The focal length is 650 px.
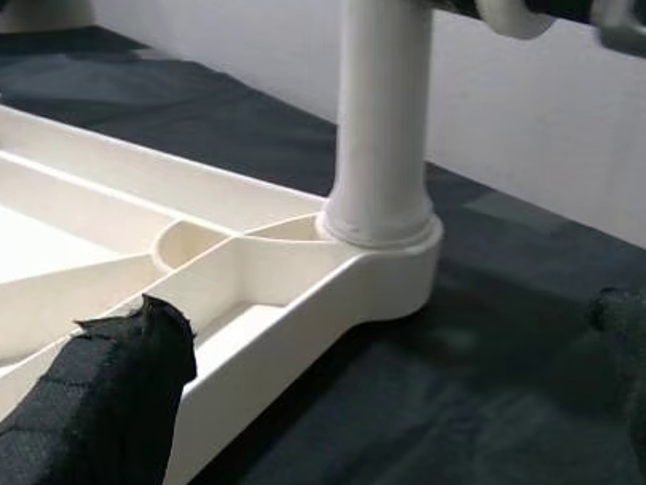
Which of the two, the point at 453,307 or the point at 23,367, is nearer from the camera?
the point at 23,367

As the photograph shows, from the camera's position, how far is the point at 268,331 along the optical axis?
0.775 feet

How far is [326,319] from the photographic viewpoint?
269mm

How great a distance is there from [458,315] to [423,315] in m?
0.017

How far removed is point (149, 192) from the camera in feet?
1.281

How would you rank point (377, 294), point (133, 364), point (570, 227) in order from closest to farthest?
point (133, 364)
point (377, 294)
point (570, 227)

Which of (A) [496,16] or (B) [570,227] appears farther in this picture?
(B) [570,227]

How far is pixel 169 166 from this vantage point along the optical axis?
14.97 inches

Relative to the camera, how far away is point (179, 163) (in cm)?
37.6

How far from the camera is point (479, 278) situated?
341mm

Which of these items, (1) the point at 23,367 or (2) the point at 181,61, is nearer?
(1) the point at 23,367

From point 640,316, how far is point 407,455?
0.151 m

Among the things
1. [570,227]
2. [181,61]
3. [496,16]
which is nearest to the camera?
[496,16]

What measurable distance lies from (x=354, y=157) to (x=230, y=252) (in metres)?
0.071

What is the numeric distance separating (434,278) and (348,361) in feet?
0.286

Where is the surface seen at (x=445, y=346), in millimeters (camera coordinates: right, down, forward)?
(54, 46, 284)

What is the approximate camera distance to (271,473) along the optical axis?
0.721 feet

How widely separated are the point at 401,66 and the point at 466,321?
12.1 centimetres

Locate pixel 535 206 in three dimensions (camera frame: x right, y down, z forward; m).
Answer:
(0.144, -0.024, 0.437)

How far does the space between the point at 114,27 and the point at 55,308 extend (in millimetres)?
754

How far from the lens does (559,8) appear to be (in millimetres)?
187

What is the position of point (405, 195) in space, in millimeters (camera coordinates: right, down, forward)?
(37, -21, 290)

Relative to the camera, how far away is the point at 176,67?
776 mm
